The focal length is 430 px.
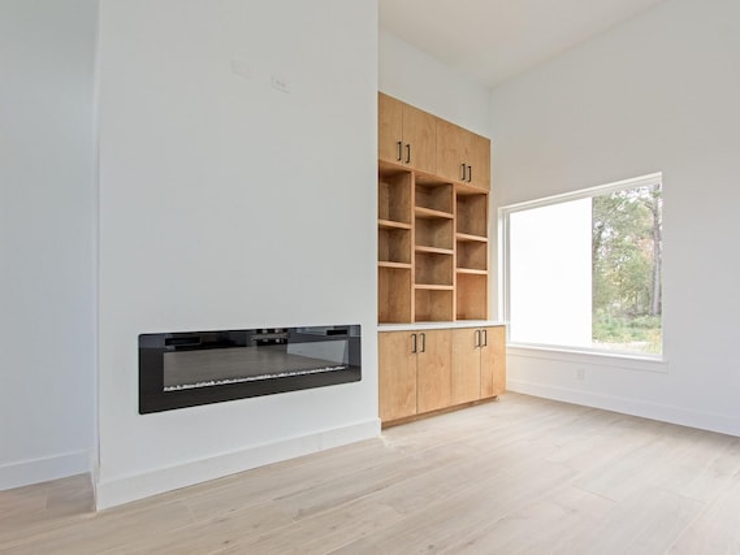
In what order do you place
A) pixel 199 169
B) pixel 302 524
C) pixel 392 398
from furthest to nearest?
pixel 392 398 > pixel 199 169 > pixel 302 524

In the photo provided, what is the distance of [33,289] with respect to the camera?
261 centimetres

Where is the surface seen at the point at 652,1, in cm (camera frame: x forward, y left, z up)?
(350, -237, 231)

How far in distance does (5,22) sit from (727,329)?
5.21 meters

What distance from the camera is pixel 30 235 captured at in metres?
2.62

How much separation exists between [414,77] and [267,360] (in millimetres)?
3128

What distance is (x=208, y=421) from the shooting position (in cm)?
248

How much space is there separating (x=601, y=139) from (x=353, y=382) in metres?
3.19

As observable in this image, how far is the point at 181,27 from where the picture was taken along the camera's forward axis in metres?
2.43

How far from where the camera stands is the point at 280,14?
2.79 m

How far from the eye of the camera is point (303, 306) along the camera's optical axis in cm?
287

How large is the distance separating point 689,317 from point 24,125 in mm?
4835

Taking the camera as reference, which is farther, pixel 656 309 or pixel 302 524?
pixel 656 309

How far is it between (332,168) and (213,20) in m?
1.10

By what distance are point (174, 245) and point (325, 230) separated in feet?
3.22

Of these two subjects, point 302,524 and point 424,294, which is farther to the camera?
point 424,294

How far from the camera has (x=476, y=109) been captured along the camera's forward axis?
4815 millimetres

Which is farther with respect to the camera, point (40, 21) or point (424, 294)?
point (424, 294)

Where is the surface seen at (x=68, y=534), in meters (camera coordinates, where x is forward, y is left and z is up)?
(1.93, 1.33, -1.14)

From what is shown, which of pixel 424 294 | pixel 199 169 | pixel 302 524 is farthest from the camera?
pixel 424 294

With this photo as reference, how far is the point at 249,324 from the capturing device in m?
2.62

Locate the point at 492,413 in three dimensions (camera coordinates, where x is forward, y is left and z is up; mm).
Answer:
(3793, -1101, -1226)

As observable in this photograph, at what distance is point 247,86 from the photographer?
2.65 meters
